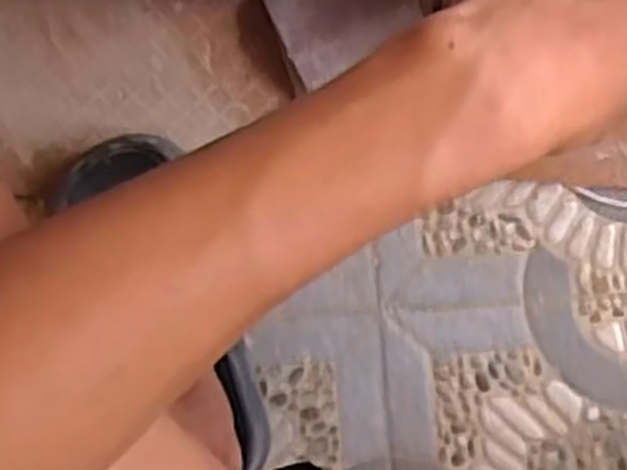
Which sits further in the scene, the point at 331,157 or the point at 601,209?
the point at 601,209

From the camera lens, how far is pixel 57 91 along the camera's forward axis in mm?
727

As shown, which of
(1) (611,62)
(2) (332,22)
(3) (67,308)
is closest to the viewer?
(3) (67,308)

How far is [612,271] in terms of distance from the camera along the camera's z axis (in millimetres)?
695

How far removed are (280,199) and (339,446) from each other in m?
0.50

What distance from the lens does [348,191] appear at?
26.7 centimetres

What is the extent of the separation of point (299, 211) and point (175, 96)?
0.47m

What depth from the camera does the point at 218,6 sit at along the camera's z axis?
2.311 feet

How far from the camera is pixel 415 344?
718mm

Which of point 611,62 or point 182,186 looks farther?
point 611,62

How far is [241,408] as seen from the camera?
0.71m

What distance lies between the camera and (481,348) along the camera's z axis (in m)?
0.71

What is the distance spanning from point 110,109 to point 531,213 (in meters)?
0.33

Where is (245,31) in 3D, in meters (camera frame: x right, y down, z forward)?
(-0.051, -0.154, 0.704)

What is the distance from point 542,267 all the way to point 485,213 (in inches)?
2.30

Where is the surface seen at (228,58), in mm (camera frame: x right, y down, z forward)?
(-64, -133, 706)

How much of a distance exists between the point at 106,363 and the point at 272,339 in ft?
1.54

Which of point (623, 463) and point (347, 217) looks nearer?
point (347, 217)

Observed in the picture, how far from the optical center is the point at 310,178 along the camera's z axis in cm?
26.7

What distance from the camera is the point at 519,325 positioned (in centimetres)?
70.8

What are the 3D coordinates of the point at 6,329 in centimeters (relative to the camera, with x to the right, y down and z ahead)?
(-7.8, 2.3, 25.3)

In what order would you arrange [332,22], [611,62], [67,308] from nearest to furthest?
[67,308] < [611,62] < [332,22]

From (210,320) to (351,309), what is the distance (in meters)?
0.46
